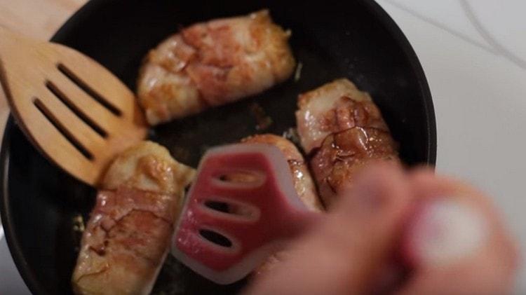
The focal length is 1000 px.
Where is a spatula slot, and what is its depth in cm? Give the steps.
Pixel: (88, 90)
Opposite edges: (57, 64), (120, 115)
Span in pixels = sqrt((120 - 57)^2 + (115 - 64)^2) = 81 px
Real span: about 5.0 cm
Distance from the camera = focal length * real span / span in pixels = 1000 * 5.0 / 81 = 61.7 cm
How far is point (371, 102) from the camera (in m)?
0.607
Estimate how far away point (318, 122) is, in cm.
60.8
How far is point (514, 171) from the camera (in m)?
0.566
